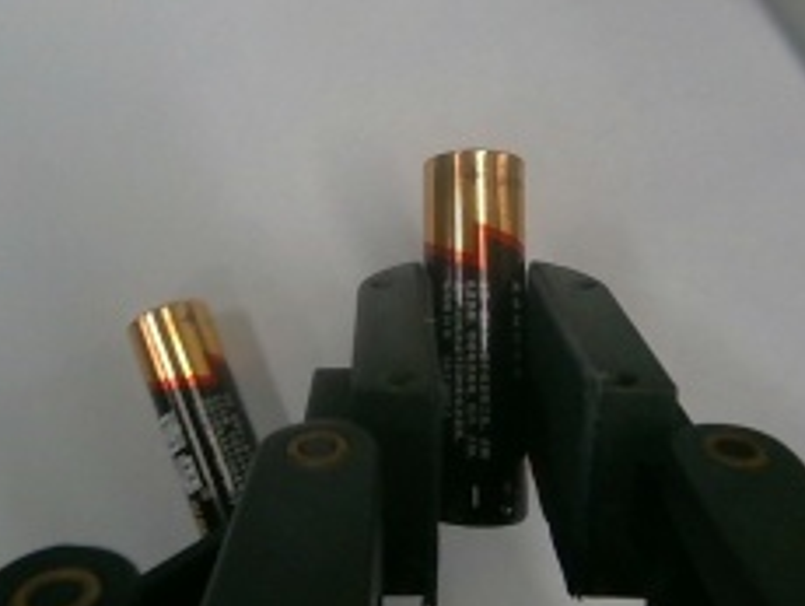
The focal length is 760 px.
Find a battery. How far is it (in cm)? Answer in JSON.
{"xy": [474, 176], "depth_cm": 10.1}
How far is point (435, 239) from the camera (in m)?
0.10
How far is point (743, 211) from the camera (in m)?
0.14
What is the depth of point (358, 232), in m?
0.14
